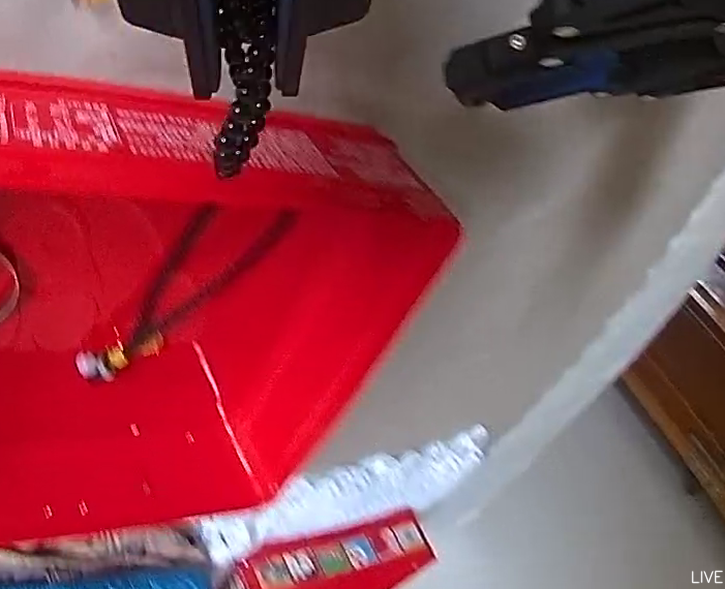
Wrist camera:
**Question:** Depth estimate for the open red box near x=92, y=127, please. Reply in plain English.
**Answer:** In this image, the depth of the open red box near x=92, y=127 is roughly 17.8 cm.

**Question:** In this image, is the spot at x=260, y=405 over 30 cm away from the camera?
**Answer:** yes

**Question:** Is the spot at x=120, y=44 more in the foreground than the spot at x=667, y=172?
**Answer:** yes

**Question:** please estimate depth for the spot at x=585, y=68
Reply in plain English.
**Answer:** The z-distance from the camera to the spot at x=585, y=68 is 22.8 cm.

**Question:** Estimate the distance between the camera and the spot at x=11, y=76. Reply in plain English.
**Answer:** The estimated depth of the spot at x=11, y=76 from the camera is 17.8 cm.

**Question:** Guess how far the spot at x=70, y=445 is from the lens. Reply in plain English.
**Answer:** The distance between the lens and the spot at x=70, y=445 is 33.7 cm.

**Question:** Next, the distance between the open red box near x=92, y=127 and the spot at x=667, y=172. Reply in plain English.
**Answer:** A string stretched from the open red box near x=92, y=127 to the spot at x=667, y=172 would measure 45.4 cm.

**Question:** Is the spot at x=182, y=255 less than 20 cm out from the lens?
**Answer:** no

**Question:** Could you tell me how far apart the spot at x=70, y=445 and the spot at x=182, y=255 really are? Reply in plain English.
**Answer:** distance from the spot at x=70, y=445 to the spot at x=182, y=255 is roughly 15.1 cm

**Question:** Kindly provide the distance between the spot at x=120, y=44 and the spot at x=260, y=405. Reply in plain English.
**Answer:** The Euclidean distance from the spot at x=120, y=44 to the spot at x=260, y=405 measures 24.2 cm.

